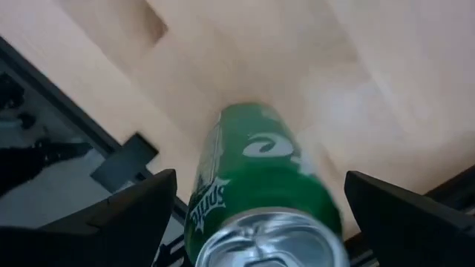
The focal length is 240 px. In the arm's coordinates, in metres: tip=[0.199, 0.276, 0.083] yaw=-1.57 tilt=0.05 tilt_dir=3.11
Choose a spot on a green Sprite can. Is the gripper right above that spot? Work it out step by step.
Green Sprite can: pixel (260, 185)
Going straight down, the gripper lands at: (260, 176)
Gap right in the image ≈ -0.003 m
Gap up in the image ≈ 0.012 m (measured in the arm's xy plane; from this camera angle, the point appears below the landing spot)
Image right, in the arm's axes = (cos(yaw), sin(yaw)) = (cos(-1.57), sin(-1.57)) = (0.001, -1.000)
Image up, in the arm's axes = (-sin(yaw), cos(yaw)) = (1.000, 0.001)
Move = gap right * image right + gap up * image up = -0.003 * (0.001, -1.000) + 0.012 * (1.000, 0.001) = (0.012, 0.003) m
New position = tip + move = (0.199, 0.276) + (0.012, 0.003) = (0.211, 0.279) m
Length of the move = sqrt(0.012^2 + 0.003^2) = 0.012 m
Lined up (within 0.02 m)? 0.012 < 0.02, so yes
